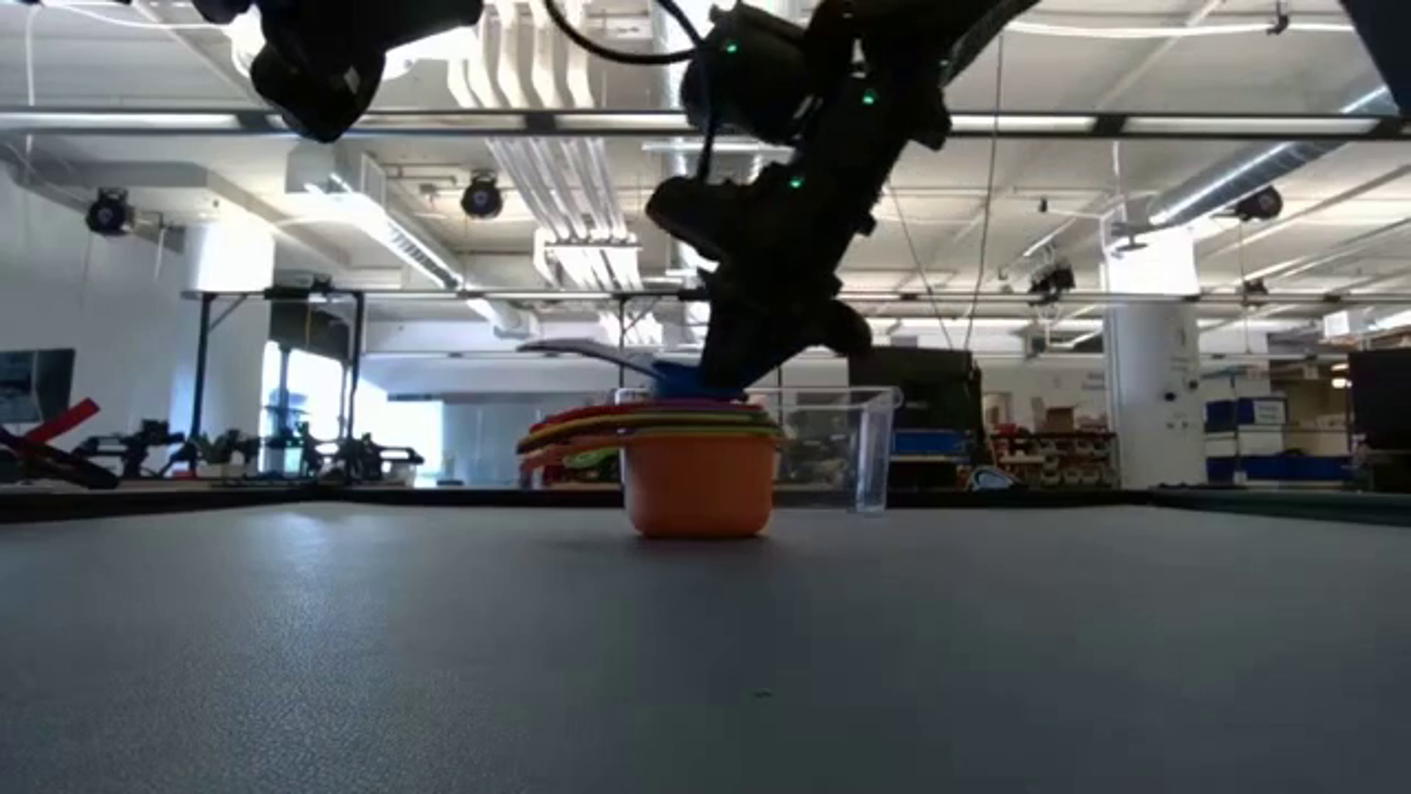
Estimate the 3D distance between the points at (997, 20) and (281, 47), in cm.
37.6
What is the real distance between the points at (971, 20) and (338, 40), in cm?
31.6
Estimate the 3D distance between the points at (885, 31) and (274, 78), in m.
0.32
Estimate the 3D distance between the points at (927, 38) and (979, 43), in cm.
5.2
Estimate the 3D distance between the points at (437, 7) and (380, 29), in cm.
2.5
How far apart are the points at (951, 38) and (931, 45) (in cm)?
1.1
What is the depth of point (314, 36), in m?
0.28
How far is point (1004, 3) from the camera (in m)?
0.40
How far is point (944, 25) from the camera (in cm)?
39.1
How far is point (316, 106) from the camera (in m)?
0.32
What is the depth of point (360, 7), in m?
0.29
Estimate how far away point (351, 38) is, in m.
0.29
